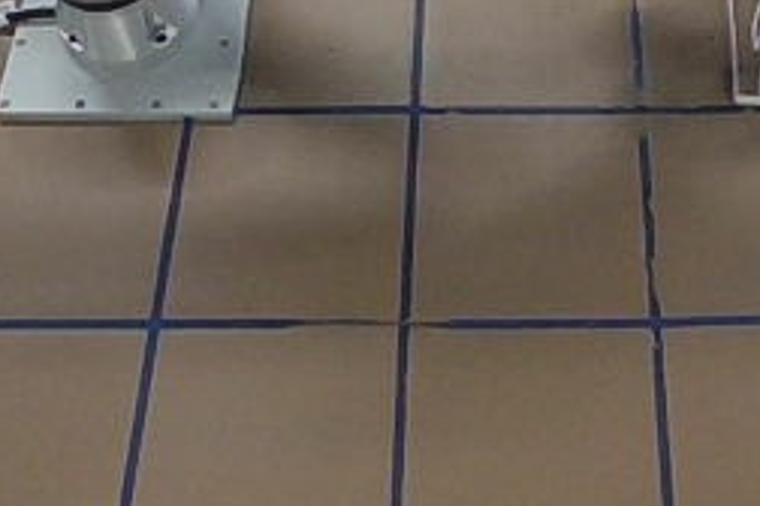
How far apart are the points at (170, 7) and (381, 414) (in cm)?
48.4
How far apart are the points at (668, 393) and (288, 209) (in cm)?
41.8
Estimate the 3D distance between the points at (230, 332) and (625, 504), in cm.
40.2
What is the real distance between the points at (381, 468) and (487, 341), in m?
0.152
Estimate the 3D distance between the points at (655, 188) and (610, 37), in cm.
19.2
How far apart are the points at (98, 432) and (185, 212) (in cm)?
23.0
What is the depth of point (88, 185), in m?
1.143
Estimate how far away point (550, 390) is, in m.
1.029
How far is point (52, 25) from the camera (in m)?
1.205
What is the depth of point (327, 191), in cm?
113.8
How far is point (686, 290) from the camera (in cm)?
107.8
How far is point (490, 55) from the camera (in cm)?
122.0
